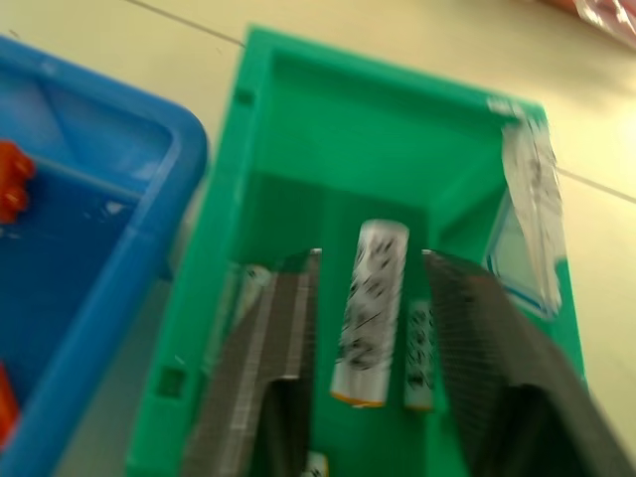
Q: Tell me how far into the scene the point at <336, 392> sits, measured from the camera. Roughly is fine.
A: approx. 15 centimetres
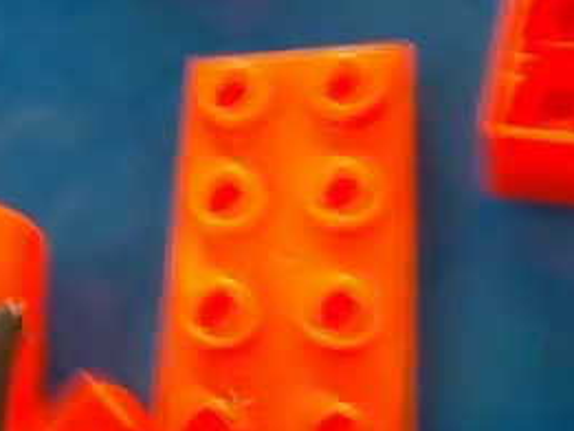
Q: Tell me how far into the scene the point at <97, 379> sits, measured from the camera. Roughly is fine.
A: approx. 13 centimetres
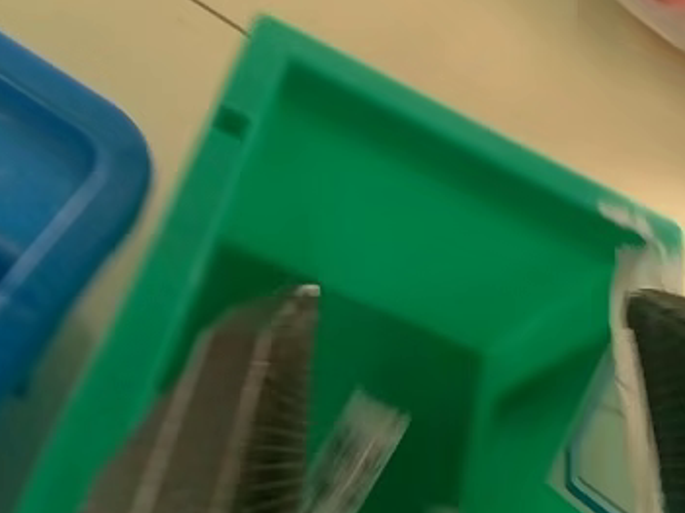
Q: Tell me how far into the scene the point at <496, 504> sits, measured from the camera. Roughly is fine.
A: approx. 20 centimetres
